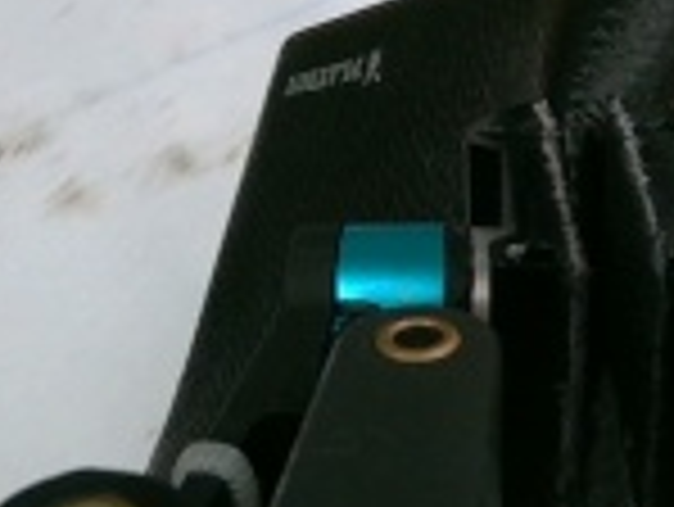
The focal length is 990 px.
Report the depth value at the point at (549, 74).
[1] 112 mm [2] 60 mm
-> [1]
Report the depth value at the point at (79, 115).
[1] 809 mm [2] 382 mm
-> [2]
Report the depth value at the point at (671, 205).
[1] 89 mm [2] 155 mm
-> [1]
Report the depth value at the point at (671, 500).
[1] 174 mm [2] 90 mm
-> [2]
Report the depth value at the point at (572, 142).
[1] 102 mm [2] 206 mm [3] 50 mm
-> [1]
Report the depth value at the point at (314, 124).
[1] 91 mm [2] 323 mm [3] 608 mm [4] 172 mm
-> [4]
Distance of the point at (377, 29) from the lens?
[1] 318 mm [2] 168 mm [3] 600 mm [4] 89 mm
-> [2]
